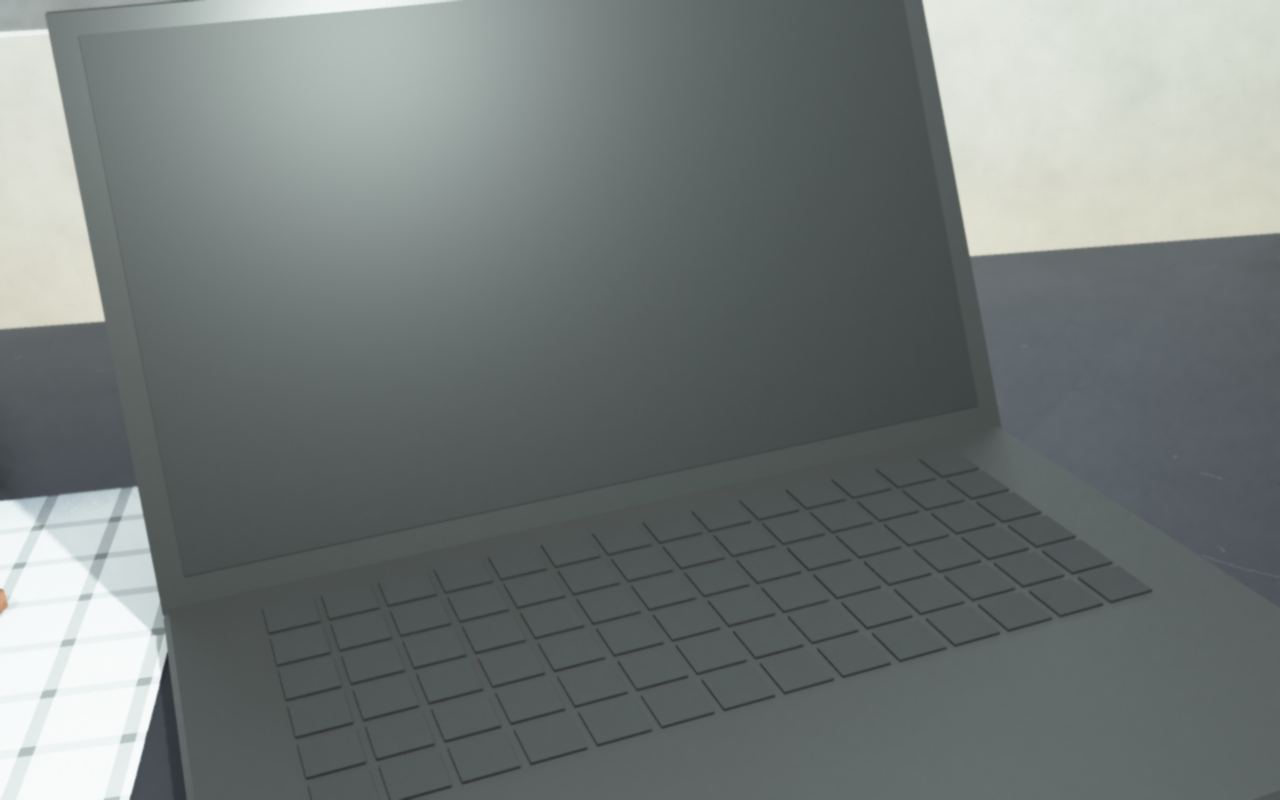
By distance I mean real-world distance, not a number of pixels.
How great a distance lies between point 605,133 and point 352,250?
0.337 ft

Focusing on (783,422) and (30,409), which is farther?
(30,409)

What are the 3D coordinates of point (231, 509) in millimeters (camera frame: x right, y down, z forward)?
(-136, 36, 454)

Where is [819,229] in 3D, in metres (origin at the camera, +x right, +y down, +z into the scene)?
(0.069, -0.066, 0.527)

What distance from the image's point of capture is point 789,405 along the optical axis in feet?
1.71

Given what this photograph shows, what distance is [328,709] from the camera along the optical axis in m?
0.39

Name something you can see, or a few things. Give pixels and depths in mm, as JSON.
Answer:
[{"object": "laptop", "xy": [608, 421], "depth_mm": 497}]

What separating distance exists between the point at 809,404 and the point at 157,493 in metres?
0.24

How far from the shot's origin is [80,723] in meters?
0.41

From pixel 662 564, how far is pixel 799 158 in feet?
0.56

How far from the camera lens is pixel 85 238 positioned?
32.55 inches

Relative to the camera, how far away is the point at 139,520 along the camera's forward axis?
0.53 metres

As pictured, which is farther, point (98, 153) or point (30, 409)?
point (30, 409)

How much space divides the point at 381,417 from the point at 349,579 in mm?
56

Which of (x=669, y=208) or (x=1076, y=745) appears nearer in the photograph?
(x=1076, y=745)

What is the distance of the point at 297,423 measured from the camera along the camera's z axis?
46.2cm

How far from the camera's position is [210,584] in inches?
17.77

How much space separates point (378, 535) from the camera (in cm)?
46.9
